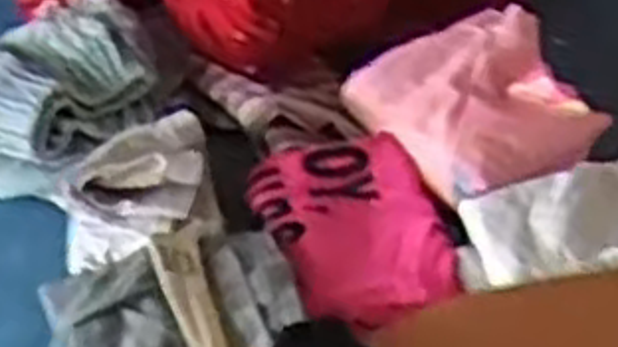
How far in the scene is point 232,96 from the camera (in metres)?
0.88

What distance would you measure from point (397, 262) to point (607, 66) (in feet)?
0.89

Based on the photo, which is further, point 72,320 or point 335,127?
point 335,127

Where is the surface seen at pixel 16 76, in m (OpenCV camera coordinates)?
(-0.186, -0.062, 0.851)

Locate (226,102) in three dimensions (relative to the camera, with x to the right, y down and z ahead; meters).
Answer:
(-0.055, -0.048, 0.885)

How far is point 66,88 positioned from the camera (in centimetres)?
84.2

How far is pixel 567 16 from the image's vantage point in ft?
3.41

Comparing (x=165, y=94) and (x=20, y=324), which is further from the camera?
(x=165, y=94)

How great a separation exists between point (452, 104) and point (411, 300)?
0.17m

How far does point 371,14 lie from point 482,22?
79mm

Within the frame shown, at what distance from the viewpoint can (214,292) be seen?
752 millimetres

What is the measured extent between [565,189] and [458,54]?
150mm

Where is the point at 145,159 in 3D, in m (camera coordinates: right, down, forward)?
(-0.099, -0.009, 0.808)

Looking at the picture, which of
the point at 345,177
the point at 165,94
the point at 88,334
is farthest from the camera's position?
the point at 165,94

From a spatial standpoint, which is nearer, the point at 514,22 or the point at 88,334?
the point at 88,334

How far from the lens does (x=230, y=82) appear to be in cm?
87.8

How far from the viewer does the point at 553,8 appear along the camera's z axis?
1043 mm

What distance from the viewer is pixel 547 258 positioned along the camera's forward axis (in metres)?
0.74

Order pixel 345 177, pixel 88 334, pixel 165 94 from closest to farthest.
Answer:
1. pixel 88 334
2. pixel 345 177
3. pixel 165 94

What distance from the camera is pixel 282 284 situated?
0.75 meters

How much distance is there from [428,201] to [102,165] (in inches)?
7.95

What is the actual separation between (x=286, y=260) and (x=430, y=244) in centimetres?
9.1

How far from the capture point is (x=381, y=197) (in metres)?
0.84
